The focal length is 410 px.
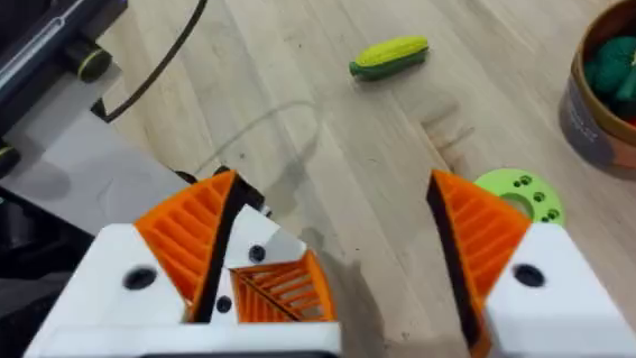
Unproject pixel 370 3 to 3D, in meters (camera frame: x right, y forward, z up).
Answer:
(0.067, 0.511, 0.221)

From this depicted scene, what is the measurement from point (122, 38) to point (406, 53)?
42.6 cm

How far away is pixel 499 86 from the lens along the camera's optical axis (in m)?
0.43

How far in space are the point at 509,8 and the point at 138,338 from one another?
503 millimetres

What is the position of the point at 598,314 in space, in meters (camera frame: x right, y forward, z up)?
(0.069, 0.100, -0.033)

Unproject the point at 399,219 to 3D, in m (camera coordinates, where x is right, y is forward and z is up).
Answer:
(0.084, 0.422, -0.041)

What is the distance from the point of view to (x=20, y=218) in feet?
0.98

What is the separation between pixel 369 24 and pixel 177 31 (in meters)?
0.28

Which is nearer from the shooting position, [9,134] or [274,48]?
[9,134]

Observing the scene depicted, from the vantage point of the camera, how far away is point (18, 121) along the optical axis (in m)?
0.21

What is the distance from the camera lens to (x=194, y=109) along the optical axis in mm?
534

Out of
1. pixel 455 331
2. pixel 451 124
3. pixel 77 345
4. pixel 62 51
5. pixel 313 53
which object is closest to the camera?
pixel 77 345

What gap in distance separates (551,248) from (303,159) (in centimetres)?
36.4

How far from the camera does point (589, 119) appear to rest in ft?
1.08

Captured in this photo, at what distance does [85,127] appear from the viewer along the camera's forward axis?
0.744 feet

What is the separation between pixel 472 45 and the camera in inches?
18.01

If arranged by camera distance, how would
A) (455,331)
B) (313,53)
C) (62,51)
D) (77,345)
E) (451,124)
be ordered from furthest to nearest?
(313,53) → (451,124) → (455,331) → (62,51) → (77,345)

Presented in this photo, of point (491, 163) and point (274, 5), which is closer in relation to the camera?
point (491, 163)

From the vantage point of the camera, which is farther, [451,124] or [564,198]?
[451,124]

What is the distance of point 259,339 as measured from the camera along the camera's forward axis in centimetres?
9.5

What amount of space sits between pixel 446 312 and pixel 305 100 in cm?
28.0

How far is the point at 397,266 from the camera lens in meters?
0.41

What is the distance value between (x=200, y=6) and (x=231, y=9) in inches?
9.51
